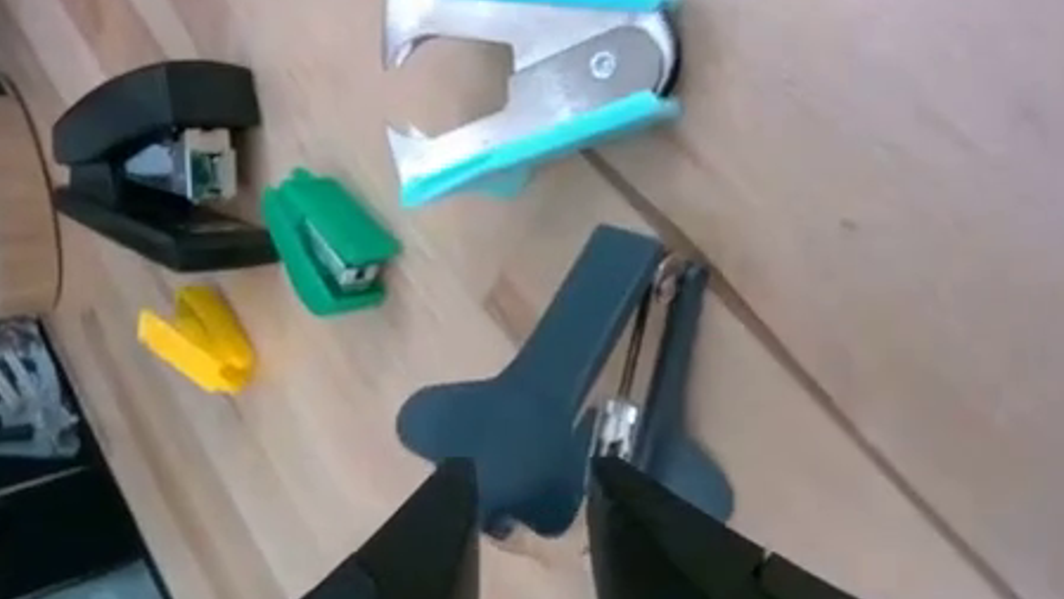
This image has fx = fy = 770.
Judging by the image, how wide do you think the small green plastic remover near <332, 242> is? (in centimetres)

2.7 centimetres

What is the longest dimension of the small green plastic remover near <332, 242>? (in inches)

1.6 inches

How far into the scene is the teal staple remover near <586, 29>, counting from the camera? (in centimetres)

12.0 centimetres

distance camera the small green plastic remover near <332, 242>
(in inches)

7.4 inches

